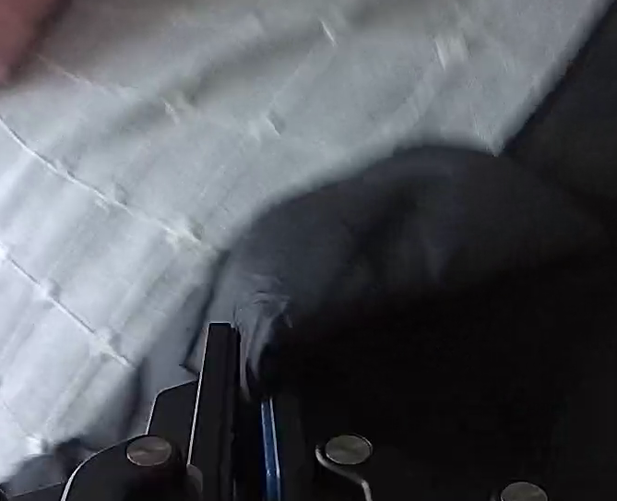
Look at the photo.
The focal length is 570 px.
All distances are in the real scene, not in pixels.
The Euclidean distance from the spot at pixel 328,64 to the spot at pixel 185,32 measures 12.4 centimeters.
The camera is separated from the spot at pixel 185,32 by 35.1 centimeters.
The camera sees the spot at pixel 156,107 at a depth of 33.3 centimeters.
